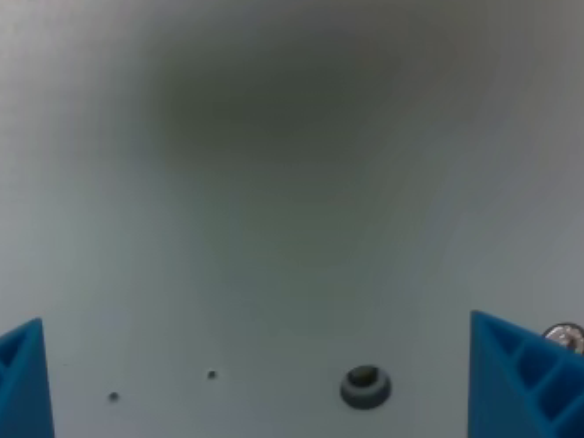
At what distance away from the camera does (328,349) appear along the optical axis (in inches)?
14.84

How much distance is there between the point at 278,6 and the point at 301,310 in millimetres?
104

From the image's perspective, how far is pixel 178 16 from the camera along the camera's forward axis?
1.095 feet

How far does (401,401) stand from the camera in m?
0.386

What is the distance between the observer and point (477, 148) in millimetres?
355

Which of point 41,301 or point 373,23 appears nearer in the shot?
point 373,23

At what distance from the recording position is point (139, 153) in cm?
34.8

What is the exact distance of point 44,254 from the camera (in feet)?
1.173

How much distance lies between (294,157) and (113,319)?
0.085 meters

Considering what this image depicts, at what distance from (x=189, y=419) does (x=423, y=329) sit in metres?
0.090

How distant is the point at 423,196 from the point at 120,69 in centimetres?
10.8

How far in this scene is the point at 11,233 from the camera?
0.354 metres

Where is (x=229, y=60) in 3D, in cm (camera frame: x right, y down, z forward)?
(-2.0, -5.0, 33.9)

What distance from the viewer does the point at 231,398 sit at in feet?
1.250

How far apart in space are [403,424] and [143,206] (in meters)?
0.125

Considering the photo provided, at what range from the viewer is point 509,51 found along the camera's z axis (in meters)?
0.345

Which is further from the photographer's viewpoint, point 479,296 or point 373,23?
point 479,296

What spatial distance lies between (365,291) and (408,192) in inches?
1.50

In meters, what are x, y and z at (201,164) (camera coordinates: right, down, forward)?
(-0.030, -0.018, 0.350)

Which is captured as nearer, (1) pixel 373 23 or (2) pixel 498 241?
(1) pixel 373 23

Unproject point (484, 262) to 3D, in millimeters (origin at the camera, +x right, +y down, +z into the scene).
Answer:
(66, 15, 369)
